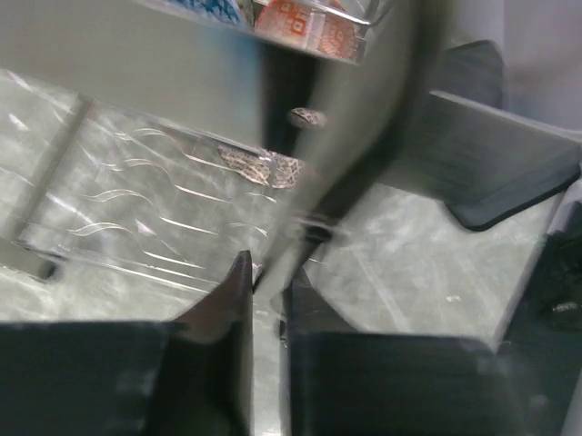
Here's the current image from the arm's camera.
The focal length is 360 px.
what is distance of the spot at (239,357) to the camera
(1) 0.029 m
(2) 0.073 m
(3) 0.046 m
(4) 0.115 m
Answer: (2) 0.073 m
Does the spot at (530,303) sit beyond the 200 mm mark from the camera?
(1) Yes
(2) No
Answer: (1) Yes
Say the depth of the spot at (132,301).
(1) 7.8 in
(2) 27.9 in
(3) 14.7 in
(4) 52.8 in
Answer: (3) 14.7 in
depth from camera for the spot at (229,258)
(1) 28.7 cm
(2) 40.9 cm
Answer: (2) 40.9 cm
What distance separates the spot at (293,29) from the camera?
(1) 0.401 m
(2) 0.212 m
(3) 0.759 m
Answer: (1) 0.401 m
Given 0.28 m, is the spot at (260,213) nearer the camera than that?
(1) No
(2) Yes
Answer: (1) No
